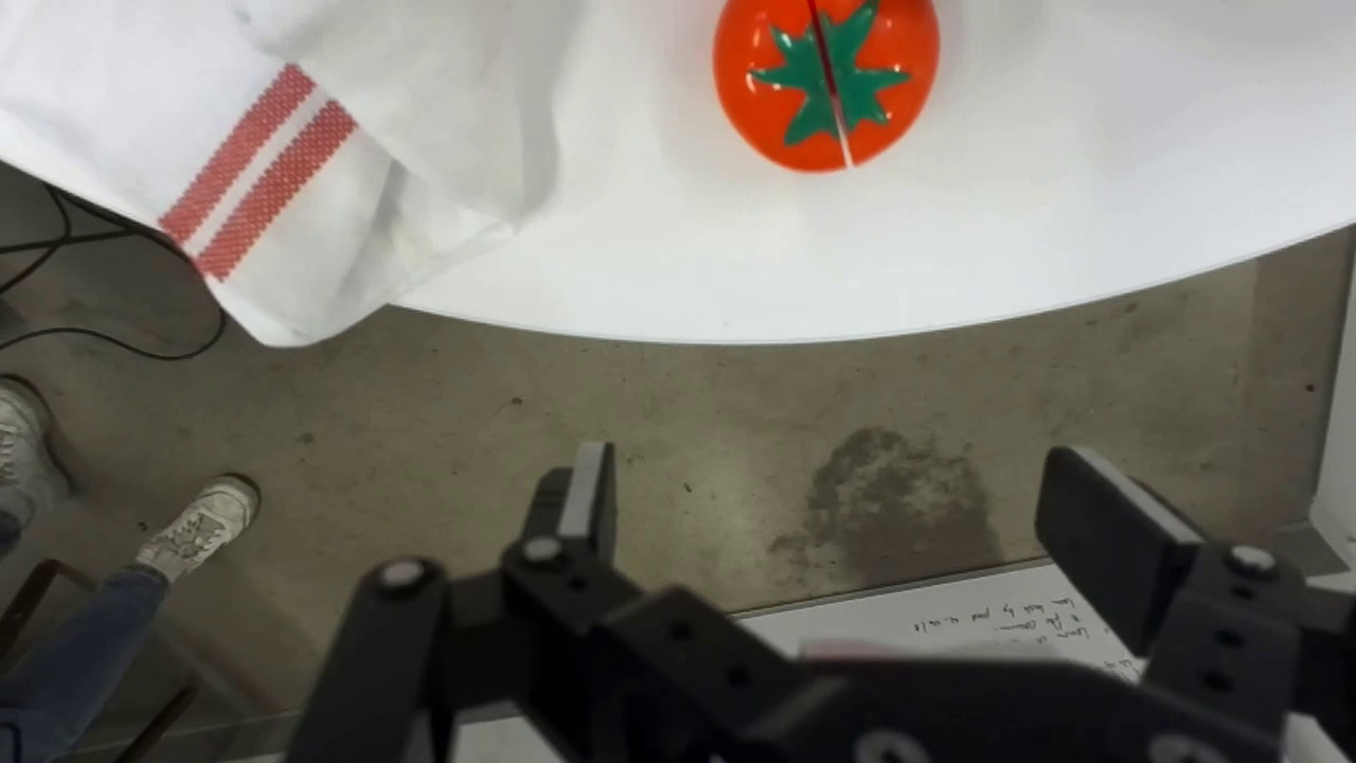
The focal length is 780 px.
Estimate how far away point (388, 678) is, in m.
0.089
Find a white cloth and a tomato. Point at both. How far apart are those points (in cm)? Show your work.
White cloth: at (293, 125), depth ≈ 21.5 cm
Tomato: at (826, 61), depth ≈ 19.4 cm
Gap across the image ≈ 14.4 cm
Depth gap = 21.5 − 19.4 = 2.1 cm
Total distance = √(gap across the image² + depth gap²) = √(14.4² + 2.1²) = 14.6 cm
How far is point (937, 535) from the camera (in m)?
1.431
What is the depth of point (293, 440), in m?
1.305
